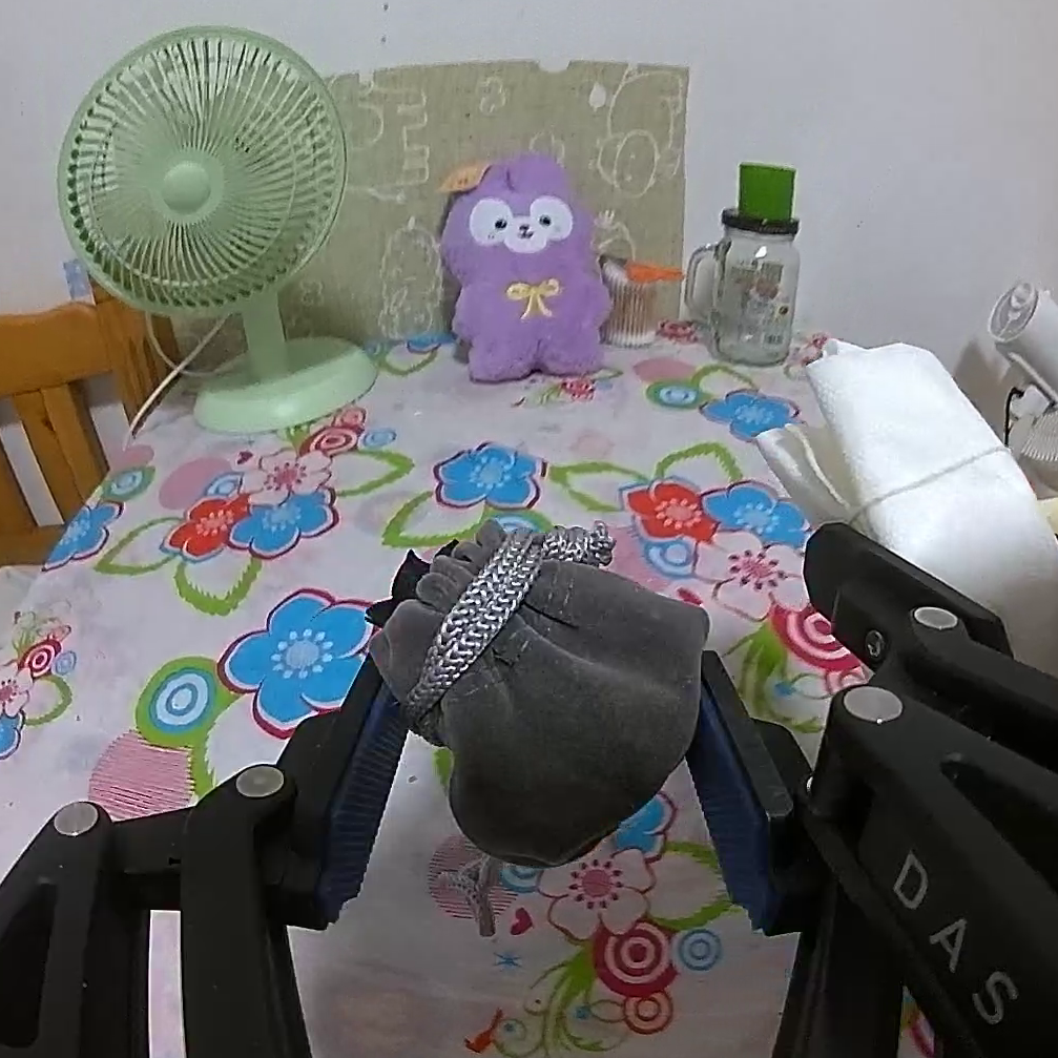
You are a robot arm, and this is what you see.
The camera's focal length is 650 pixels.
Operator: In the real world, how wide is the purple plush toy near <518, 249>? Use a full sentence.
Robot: The purple plush toy near <518, 249> has a width of 5.0 inches.
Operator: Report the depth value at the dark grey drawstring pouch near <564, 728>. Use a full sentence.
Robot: The depth at the dark grey drawstring pouch near <564, 728> is 3.6 inches.
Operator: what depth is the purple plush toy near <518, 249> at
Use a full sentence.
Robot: From the viewpoint of this photo, the purple plush toy near <518, 249> is 20.8 inches away.
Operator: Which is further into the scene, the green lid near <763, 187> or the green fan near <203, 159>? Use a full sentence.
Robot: Comparing how far the green lid near <763, 187> and the green fan near <203, 159> are from the camera, the farther is the green lid.
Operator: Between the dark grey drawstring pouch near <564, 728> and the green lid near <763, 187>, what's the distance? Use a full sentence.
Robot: The straight-line distance between the dark grey drawstring pouch near <564, 728> and the green lid near <763, 187> is 21.3 inches.
